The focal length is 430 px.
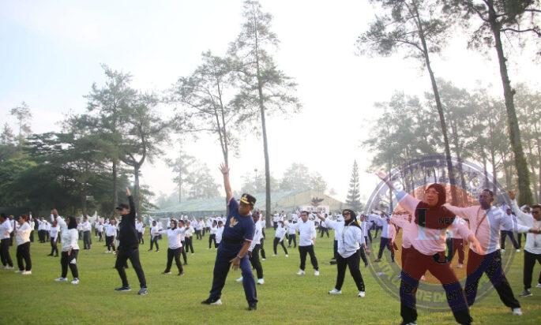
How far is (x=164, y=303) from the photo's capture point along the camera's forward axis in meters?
8.62

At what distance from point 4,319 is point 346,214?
22.5ft

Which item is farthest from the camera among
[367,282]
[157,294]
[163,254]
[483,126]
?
[483,126]

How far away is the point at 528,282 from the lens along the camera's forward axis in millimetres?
8898

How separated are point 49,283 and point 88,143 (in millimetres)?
32164

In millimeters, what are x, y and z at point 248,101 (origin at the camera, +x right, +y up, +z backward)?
(-1810, 5009, -34938)

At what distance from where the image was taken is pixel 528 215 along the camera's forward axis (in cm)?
965

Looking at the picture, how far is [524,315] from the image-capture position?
23.6ft

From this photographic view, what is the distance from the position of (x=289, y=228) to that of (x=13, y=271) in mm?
15009

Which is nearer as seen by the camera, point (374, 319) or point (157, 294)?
point (374, 319)

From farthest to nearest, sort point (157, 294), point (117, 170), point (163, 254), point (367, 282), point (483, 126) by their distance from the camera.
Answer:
1. point (117, 170)
2. point (483, 126)
3. point (163, 254)
4. point (367, 282)
5. point (157, 294)

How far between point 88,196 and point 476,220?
50391 mm

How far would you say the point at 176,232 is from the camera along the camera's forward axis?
1410 centimetres

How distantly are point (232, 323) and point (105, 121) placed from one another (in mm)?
39518

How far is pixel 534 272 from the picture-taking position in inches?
494

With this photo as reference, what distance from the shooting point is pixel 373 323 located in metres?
6.88

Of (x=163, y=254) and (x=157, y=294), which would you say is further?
(x=163, y=254)

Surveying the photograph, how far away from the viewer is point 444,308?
7984 mm

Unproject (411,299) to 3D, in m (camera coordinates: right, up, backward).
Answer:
(1.99, -1.93, -6.00)

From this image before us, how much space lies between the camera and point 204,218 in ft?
167

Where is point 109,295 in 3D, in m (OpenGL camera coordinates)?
(-3.64, -3.01, -9.66)

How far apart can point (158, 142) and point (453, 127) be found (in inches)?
1168

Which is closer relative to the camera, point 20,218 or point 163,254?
point 20,218
